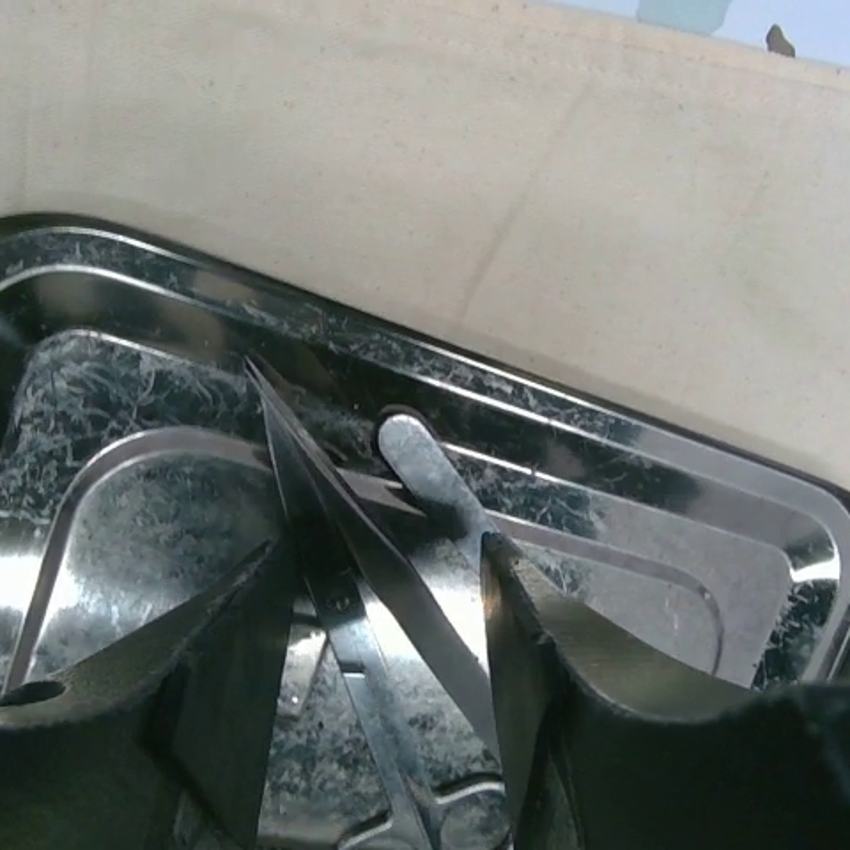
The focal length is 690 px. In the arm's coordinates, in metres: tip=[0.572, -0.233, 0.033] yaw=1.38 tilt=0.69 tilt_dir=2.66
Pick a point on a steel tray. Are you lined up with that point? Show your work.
Steel tray: pixel (62, 473)
Going straight down, the gripper lands at: (383, 536)
Error right in the picture ≈ -0.064 m
Error up in the picture ≈ 0.017 m
Picture right, in the arm's axes = (cos(yaw), sin(yaw)) = (cos(1.38), sin(1.38)) = (0.190, 0.982)
Picture up, in the arm's axes = (-sin(yaw), cos(yaw)) = (-0.982, 0.190)
Move = error right × picture right + error up × picture up = -0.064 × (0.190, 0.982) + 0.017 × (-0.982, 0.190) = (-0.029, -0.060) m
New position = tip + move = (0.572, -0.233) + (-0.029, -0.060) = (0.543, -0.293) m
Length of the move = √((-0.029)² + (-0.060)²) = 0.067 m
Lined up (within 0.02 m)? 0.067 ≥ 0.02, so no
